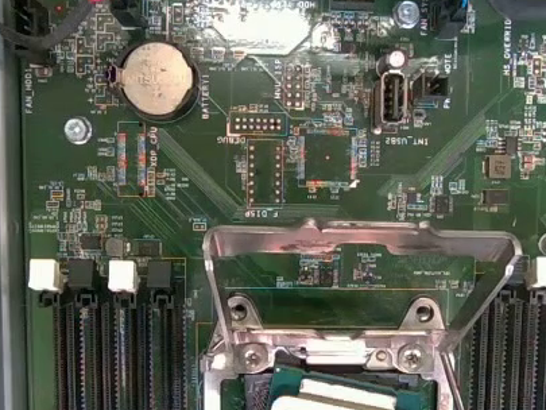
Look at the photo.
the point at x=418, y=271 observed depth - 15.8 centimeters
distance from camera to the green motherboard at pixel x=325, y=163 - 16.0 centimeters
the green motherboard at pixel x=325, y=163 distance from the point at x=418, y=366 - 6.6 centimeters
camera range to the point at x=339, y=178 - 15.9 centimeters
estimated depth of the point at x=418, y=366 - 15.3 centimeters
Euclidean the point at x=479, y=165–the point at x=503, y=82 - 2.5 centimeters
sensor-to-point at x=173, y=204 distance - 16.0 centimeters
